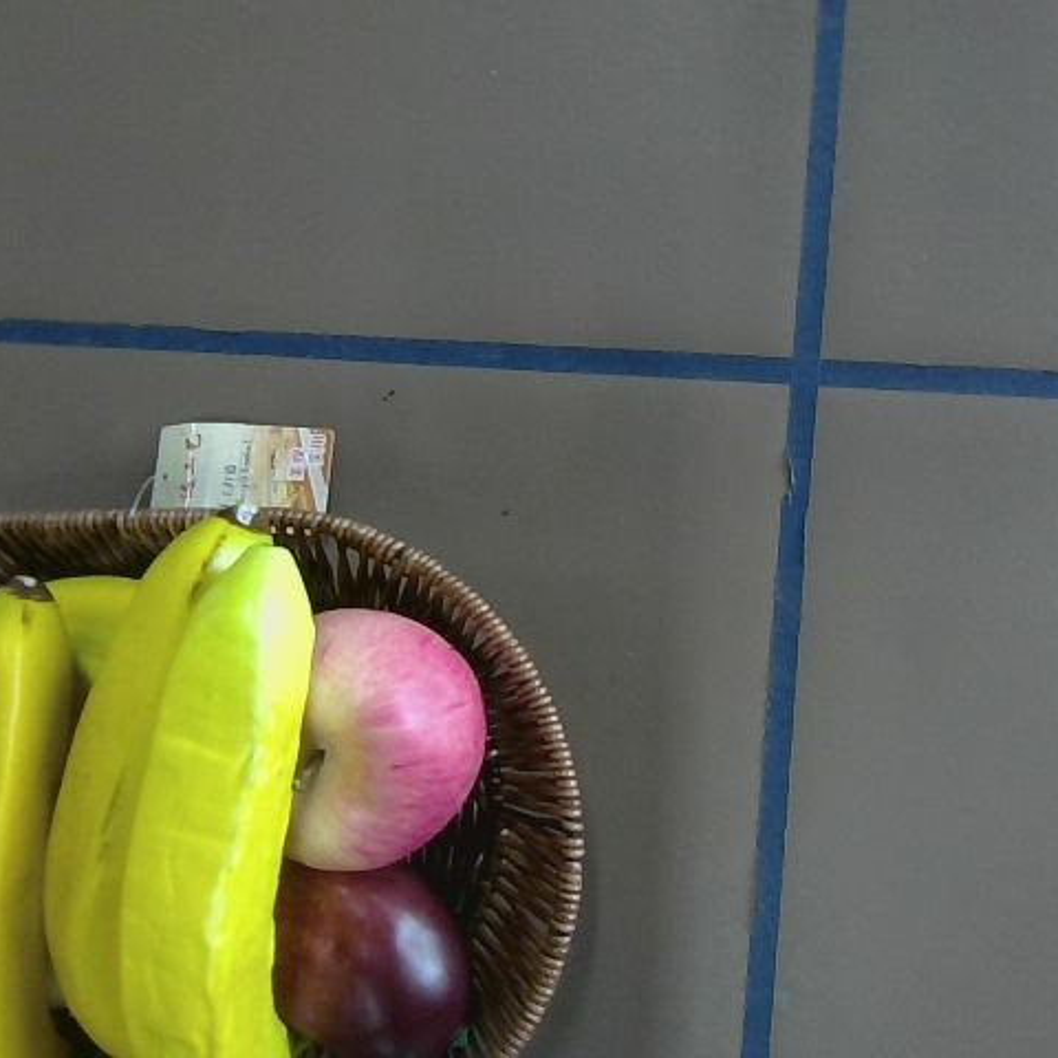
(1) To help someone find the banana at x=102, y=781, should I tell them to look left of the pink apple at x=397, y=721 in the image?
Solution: Yes
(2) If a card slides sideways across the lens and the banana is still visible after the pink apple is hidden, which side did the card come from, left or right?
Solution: Right
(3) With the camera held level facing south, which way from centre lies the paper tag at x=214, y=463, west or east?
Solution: East
